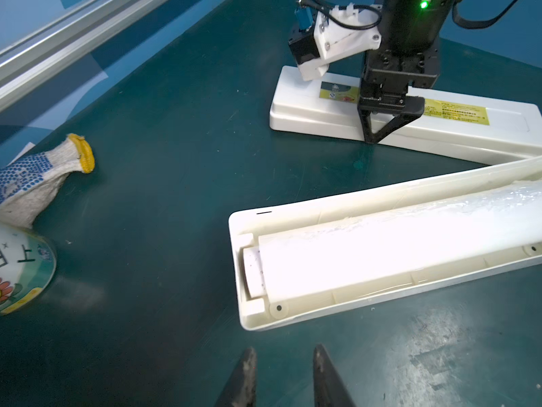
Query: Estimate the depth separation of the yellow-labelled lid at [511, 126] relative to the open dispenser at [314, 312].
Result: 7.5 cm.
Query: When you look at this photo, can you tell me which of the two, point [433, 167] or point [70, 315], is positioned farther away from the camera that took it?
Result: The more distant is point [433, 167].
Query: If I'm looking through this camera, how far away is point [90, 175]?
Result: Estimated at 29.5 cm.
Query: Next, the distance between the yellow-labelled lid at [511, 126] and point [433, 167].
Result: Around 9.8 cm, point to point.
